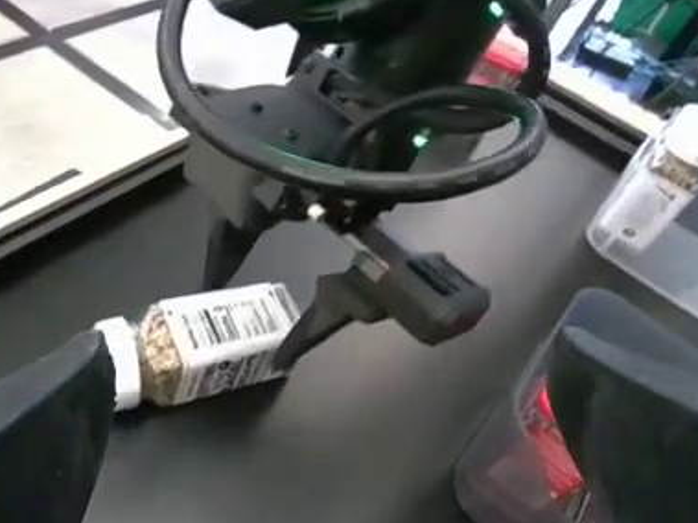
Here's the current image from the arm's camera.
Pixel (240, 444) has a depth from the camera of 0.31m.
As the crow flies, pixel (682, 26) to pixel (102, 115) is 2.71m.
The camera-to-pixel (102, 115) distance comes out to 1.78m.
